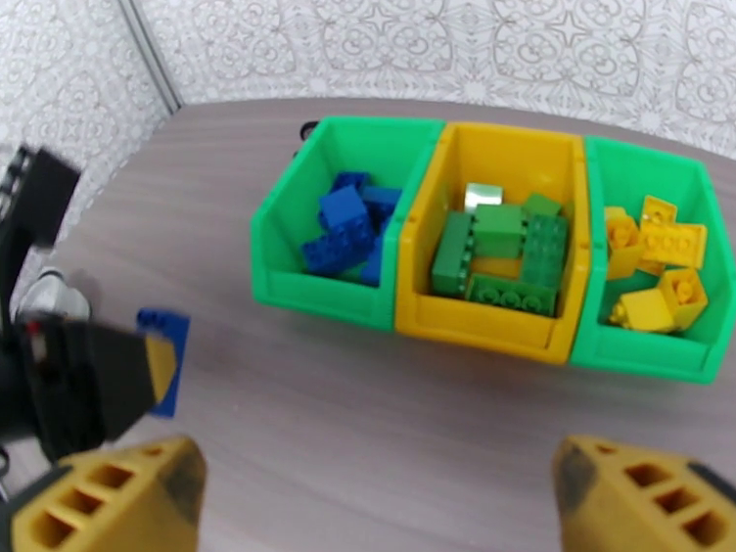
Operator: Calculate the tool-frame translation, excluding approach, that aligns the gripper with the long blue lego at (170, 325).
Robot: 12.7 centimetres to the left; 4.7 centimetres down
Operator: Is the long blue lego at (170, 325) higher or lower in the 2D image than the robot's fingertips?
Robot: Higher
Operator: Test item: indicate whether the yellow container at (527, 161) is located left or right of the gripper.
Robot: Right
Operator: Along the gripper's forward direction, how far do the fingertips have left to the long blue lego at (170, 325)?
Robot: 11.8 centimetres
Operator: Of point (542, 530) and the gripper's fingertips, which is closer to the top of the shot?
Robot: The gripper's fingertips
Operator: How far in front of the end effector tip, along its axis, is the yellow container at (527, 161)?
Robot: 27.4 centimetres
